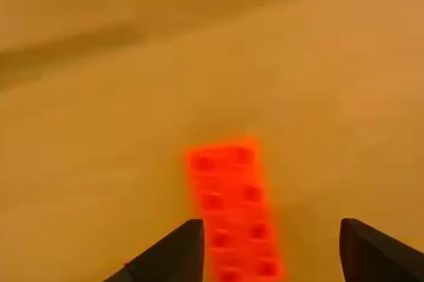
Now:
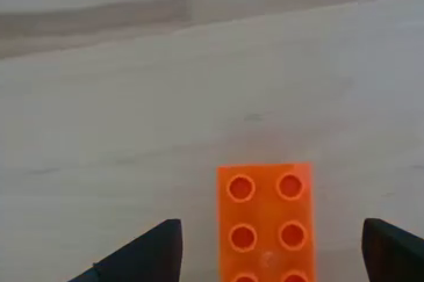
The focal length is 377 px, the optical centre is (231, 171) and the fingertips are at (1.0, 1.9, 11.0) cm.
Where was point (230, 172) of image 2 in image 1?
[193, 154]
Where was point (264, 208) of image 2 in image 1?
[224, 176]
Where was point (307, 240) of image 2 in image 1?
[263, 196]
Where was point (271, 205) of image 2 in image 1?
[229, 173]
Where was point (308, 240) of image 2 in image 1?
[264, 196]
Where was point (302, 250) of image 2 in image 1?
[258, 200]
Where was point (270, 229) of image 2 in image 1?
[231, 190]
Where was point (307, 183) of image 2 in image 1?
[256, 153]
